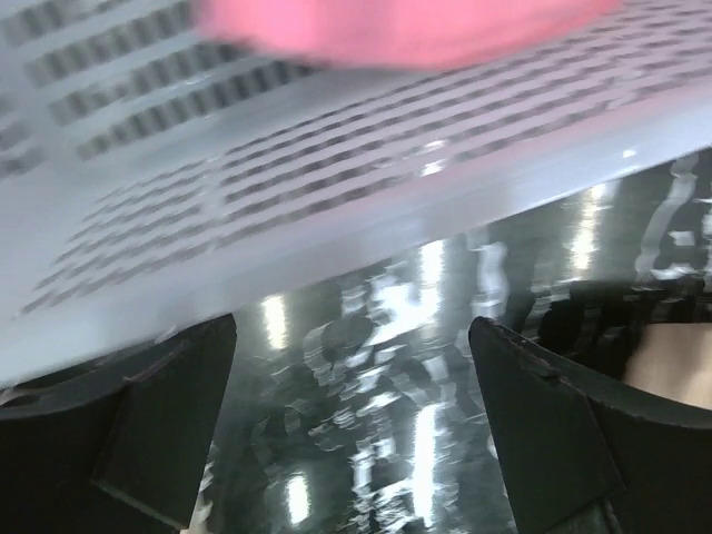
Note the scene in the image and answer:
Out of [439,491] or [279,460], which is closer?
[279,460]

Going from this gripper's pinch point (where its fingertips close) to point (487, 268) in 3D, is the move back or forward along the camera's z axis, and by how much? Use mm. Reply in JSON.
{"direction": "forward", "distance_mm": 86}

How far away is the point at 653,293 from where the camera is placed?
25.1cm

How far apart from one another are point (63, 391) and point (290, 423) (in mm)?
200

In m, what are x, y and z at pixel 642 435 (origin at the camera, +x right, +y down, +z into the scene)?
(0.042, 0.024, 0.064)

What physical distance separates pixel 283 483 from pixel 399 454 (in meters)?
0.080

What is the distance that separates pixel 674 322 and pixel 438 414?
154mm

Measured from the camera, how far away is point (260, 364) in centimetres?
24.7

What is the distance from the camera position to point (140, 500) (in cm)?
8.4

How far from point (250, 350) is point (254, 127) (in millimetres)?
121

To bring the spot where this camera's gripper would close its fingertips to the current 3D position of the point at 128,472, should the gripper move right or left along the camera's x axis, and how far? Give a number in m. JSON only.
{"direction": "left", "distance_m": 0.040}

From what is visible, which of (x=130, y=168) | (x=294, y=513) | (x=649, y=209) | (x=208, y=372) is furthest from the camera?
(x=294, y=513)

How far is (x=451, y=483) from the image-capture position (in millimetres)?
298

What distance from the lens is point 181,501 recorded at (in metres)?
0.104

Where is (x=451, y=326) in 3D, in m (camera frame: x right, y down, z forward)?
(0.053, 0.032, 0.248)

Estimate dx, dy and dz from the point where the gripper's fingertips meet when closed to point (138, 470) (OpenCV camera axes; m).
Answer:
(-0.040, 0.019, -0.067)

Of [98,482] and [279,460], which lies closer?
[98,482]

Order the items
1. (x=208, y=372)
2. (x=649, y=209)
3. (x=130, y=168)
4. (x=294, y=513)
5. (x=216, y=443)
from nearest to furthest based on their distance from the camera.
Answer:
1. (x=208, y=372)
2. (x=130, y=168)
3. (x=649, y=209)
4. (x=216, y=443)
5. (x=294, y=513)

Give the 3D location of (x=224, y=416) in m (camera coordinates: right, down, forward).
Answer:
(-0.080, 0.088, 0.260)

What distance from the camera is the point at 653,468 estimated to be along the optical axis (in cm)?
6.1

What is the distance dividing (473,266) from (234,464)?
19.4 centimetres

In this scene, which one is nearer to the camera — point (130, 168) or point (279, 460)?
point (130, 168)

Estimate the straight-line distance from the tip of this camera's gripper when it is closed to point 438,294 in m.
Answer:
0.101

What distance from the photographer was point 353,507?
30.0 cm

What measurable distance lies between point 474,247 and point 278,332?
116 millimetres

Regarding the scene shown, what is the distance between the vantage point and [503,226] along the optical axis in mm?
227

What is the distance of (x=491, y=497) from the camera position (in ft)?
1.009
